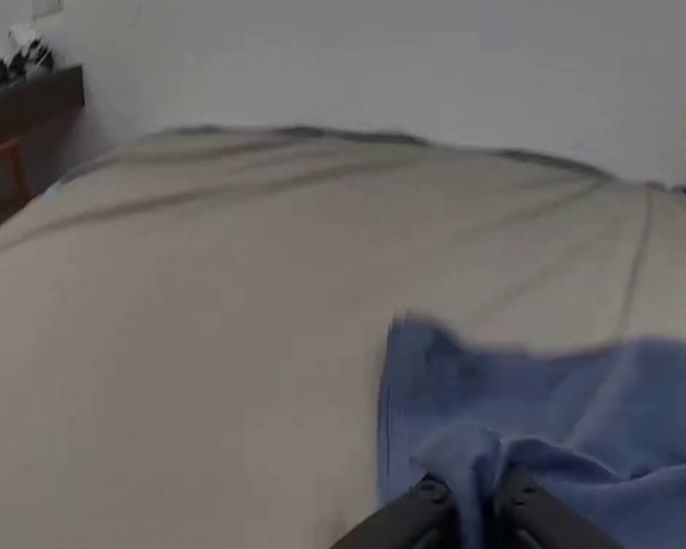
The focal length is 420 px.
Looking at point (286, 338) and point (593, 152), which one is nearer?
point (286, 338)

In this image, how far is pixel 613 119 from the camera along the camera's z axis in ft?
2.984

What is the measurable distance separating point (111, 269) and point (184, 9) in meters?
0.868

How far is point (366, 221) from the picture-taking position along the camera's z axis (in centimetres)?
64.8

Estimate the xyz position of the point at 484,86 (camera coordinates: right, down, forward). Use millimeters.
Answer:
(336, -493, 961)

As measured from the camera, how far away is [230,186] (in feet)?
2.522

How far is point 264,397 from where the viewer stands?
35.8cm

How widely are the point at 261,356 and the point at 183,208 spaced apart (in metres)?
0.398

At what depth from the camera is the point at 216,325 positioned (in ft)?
1.452

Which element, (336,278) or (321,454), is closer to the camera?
(321,454)

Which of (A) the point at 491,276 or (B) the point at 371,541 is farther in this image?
(A) the point at 491,276

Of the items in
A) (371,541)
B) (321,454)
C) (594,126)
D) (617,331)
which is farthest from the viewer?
(594,126)

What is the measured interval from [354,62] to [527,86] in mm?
454

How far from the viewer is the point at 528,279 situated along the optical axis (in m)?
0.507

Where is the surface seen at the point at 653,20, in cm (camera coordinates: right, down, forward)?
(74.0, -69.5, 73.6)

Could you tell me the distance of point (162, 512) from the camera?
26.5 centimetres

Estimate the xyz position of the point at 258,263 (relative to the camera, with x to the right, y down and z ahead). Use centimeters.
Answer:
(-11.1, -1.4, 54.4)

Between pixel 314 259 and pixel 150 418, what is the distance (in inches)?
11.40

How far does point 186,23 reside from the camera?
1.025 meters

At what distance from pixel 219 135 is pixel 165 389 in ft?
2.841

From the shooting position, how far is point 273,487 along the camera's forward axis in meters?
0.283

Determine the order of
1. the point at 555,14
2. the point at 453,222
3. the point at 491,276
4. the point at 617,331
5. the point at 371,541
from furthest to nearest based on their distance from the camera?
the point at 555,14
the point at 453,222
the point at 491,276
the point at 617,331
the point at 371,541

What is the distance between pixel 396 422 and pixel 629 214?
732 millimetres
